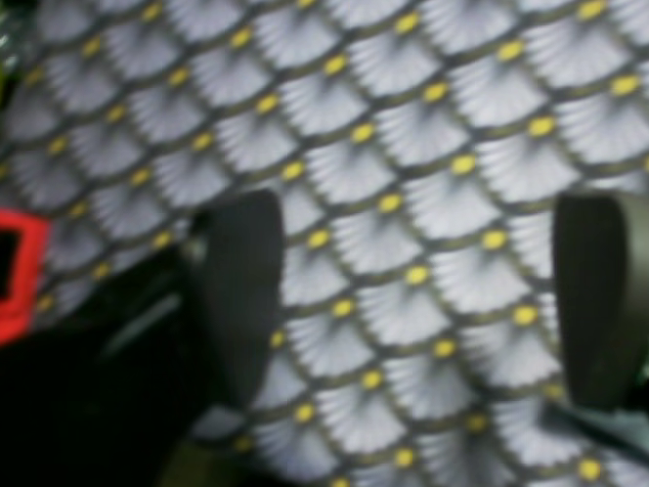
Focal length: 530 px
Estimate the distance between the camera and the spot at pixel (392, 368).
Approximately 0.180 m.
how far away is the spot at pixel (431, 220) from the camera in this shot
Approximately 0.176 m.
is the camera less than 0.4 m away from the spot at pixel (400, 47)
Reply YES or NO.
YES.
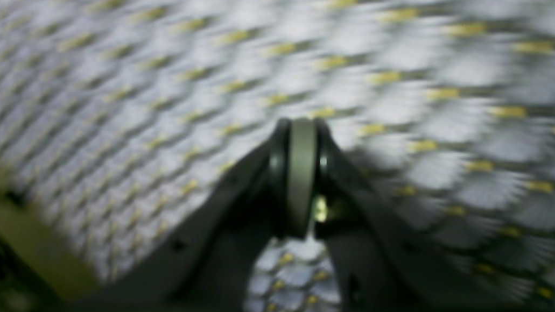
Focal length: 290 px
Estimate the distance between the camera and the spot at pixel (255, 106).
Approximately 0.173 m.
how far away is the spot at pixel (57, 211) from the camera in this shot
Approximately 0.299 m.
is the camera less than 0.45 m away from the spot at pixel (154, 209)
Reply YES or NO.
YES.
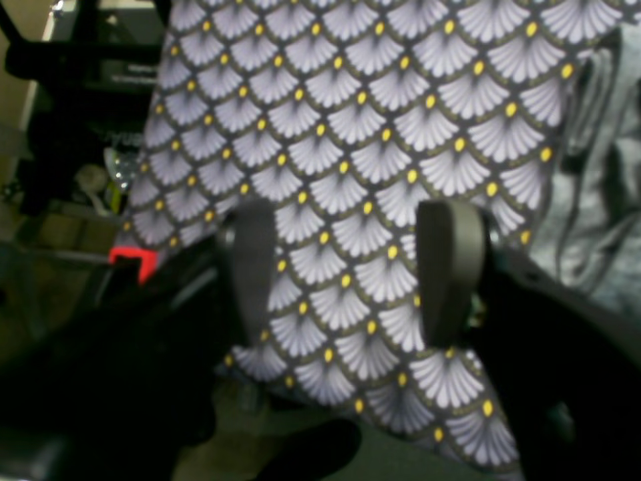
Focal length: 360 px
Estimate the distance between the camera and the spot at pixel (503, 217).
Approximately 0.164 m.
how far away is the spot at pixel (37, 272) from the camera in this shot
Approximately 1.357 m.
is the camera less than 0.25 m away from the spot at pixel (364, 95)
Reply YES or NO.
YES.
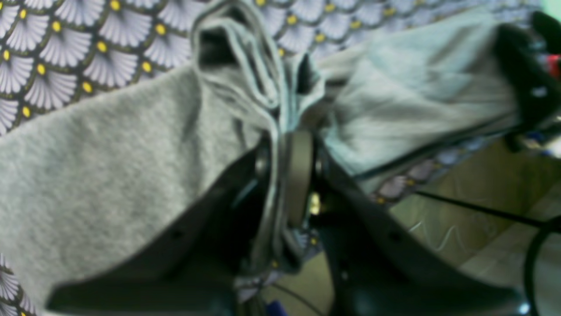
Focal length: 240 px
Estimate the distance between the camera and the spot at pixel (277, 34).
Approximately 0.158 m.
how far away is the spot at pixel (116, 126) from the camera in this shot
Approximately 0.140 m.
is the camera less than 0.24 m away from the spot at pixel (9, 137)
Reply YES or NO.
YES.
